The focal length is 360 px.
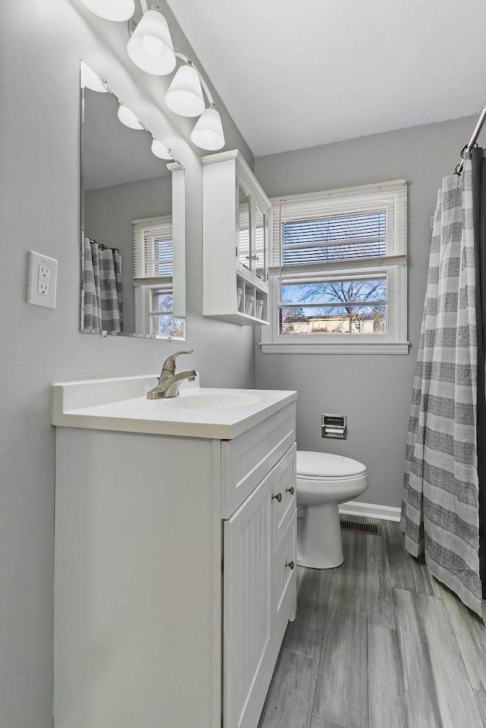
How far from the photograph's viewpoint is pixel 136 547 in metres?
0.81

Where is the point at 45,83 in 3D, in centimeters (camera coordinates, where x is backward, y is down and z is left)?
(-89, -69, 48)

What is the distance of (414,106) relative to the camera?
2.10m

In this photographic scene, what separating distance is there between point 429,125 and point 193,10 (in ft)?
5.07

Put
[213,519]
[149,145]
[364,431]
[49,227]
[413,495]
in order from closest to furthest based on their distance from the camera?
[213,519] → [49,227] → [149,145] → [413,495] → [364,431]

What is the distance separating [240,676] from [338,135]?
9.07ft

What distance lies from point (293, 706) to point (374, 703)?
9.6 inches

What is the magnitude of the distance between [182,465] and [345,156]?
2.43 m

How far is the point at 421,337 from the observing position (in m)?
2.01

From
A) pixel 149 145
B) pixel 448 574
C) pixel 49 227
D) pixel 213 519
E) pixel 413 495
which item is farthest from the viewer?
pixel 413 495

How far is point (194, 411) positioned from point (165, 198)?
0.95 m

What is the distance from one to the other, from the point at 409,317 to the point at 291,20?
1632 mm

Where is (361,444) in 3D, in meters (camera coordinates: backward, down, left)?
(-2.38, 0.53, -0.78)

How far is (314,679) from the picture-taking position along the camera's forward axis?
1.17 meters

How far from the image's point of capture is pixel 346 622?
1.42 meters

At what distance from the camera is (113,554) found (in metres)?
0.83

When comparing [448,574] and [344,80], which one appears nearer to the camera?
[448,574]

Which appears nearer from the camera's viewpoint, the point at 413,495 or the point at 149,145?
the point at 149,145

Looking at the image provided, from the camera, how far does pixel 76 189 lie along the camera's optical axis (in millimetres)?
990

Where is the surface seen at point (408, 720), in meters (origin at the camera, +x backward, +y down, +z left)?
(-1.03, 1.02, -0.47)

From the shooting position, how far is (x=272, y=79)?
190cm

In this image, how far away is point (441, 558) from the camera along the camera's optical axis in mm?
1632

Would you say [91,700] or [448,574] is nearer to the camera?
[91,700]
